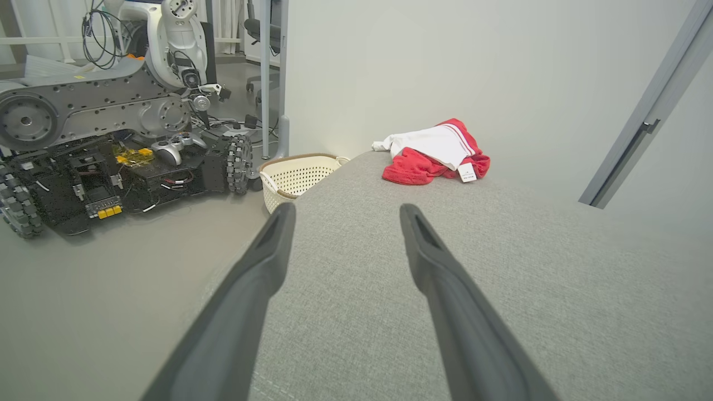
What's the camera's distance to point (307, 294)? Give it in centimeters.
24.1 cm
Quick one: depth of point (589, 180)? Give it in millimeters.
695 mm
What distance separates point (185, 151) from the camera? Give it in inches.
34.1 in
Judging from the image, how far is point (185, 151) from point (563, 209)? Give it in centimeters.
99.6 cm
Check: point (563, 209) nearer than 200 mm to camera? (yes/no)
no
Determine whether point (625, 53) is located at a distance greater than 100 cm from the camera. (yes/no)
no
